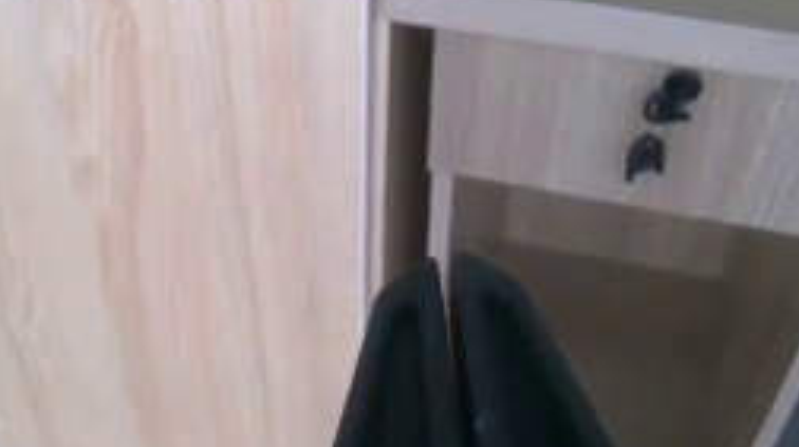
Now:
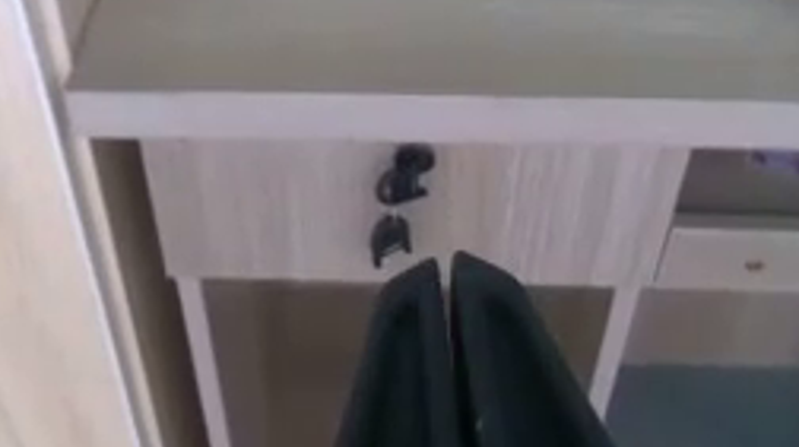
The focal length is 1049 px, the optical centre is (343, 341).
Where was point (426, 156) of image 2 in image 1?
[694, 84]
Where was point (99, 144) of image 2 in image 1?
[398, 28]
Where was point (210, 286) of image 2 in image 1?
[461, 184]
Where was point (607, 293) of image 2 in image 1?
out of view
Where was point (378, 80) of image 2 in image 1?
[663, 4]
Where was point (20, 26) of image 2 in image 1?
out of view
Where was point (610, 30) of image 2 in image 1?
out of view
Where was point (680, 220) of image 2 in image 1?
out of view
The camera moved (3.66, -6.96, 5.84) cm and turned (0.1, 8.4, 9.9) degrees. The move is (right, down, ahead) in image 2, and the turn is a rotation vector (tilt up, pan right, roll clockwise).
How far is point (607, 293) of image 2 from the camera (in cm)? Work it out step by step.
Same point in image 1: out of view, so can't triangulate
Estimated depth ≈ 67.0 cm
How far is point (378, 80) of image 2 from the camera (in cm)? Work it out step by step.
Same point in image 1: (663, 4)
Lens distortion: small
With the camera's turn undone = (663, 4) rotated by (-0.1, -8.4, -9.9) degrees = (442, -20)
Parallax in y = -20 - 80 = -100 px
Pixels from centre = -20 - 341 = -361 px
Depth = (focal length · move down - pixels from centre · move ahead) / parallax = (1049 · (-6.96) - (-361) · 5.84) / (-100) = (-7301.04 - (-2108.24)) / (-100) = -5192.8 / (-100) = 51.9 cm
